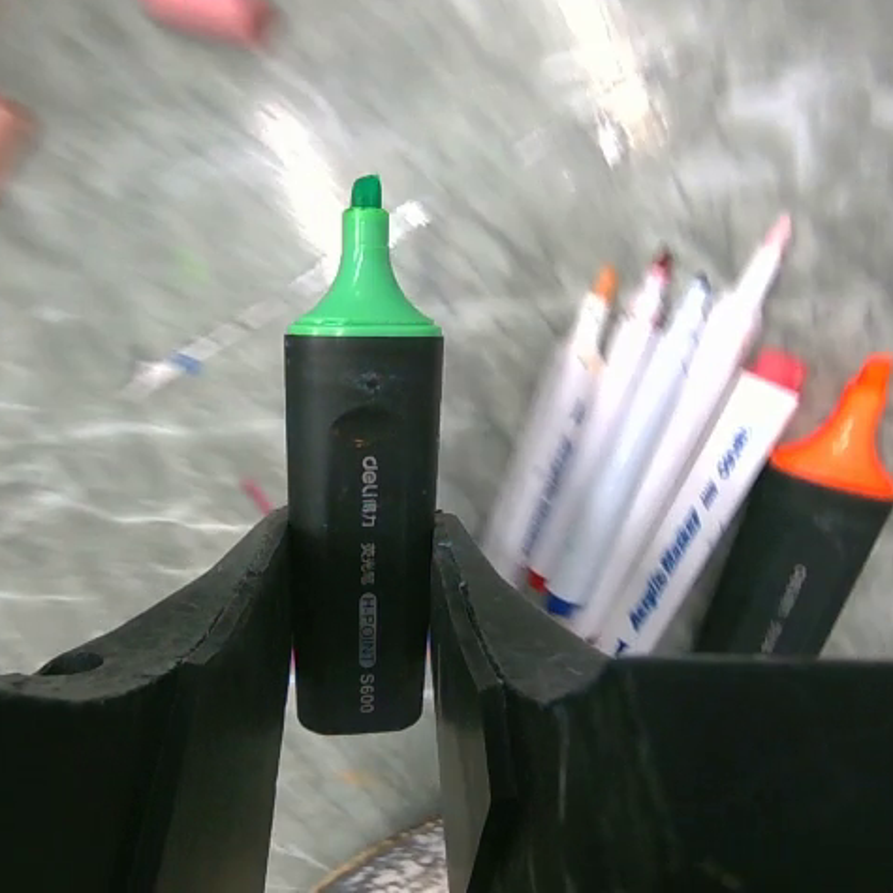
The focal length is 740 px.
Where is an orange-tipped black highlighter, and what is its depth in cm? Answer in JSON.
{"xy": [805, 536], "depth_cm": 16.1}
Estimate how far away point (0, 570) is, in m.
0.247
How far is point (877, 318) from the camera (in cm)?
16.2
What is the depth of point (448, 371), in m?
0.191
